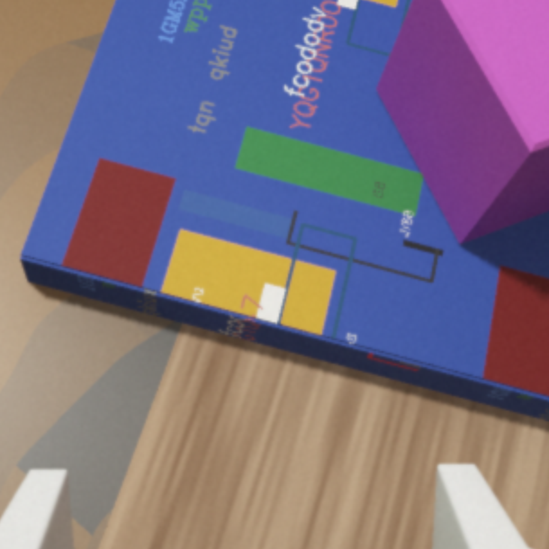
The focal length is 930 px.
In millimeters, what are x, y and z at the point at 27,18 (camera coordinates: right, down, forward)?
(-85, -88, 319)

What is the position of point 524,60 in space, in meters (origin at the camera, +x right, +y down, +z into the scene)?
(0.064, -0.055, 0.242)

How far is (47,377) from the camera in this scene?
0.895 feet

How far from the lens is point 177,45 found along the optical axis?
11.80 inches

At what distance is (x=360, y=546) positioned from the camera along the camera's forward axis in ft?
0.87

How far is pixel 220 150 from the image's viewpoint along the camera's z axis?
0.943 feet

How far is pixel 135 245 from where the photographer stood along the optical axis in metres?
0.27

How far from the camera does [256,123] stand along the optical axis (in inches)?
11.52

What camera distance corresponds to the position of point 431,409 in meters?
0.28

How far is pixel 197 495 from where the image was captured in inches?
10.45
